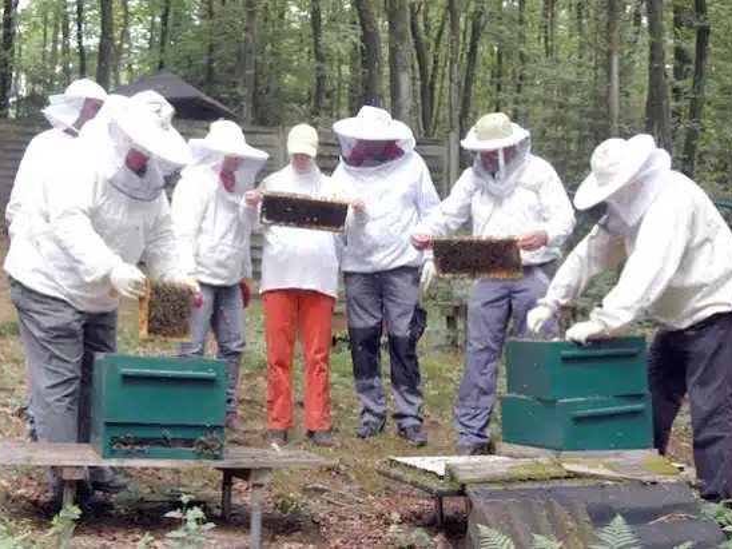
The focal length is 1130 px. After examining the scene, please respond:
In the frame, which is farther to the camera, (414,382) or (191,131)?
(191,131)

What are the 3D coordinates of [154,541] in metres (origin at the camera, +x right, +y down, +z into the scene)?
(-0.98, 1.24, 5.27)

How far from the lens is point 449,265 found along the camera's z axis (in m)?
6.97

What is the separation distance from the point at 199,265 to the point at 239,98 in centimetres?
1991

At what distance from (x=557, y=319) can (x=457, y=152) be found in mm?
11312

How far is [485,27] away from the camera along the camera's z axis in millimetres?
32614

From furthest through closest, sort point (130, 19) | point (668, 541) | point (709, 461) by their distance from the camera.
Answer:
1. point (130, 19)
2. point (709, 461)
3. point (668, 541)

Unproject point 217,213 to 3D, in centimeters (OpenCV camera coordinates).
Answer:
(-99, -41, 754)

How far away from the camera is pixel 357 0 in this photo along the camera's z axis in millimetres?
14964

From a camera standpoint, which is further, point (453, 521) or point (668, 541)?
point (453, 521)

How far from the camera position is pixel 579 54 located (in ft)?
102

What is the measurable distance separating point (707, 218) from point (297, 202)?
2.70 m

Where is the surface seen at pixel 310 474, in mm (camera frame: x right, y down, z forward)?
(-337, 1218, 6884)

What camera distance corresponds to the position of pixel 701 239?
562cm

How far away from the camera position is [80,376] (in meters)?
5.74

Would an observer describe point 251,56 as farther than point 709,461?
Yes

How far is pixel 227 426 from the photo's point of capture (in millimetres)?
7826

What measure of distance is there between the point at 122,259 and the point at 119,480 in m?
1.29

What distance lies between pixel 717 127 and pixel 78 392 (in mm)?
17228

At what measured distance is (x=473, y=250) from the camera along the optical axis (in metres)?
6.84

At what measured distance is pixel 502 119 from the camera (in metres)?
7.04

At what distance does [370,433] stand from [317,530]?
202cm

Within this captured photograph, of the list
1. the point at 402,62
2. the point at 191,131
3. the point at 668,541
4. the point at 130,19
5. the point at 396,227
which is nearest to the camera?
the point at 668,541
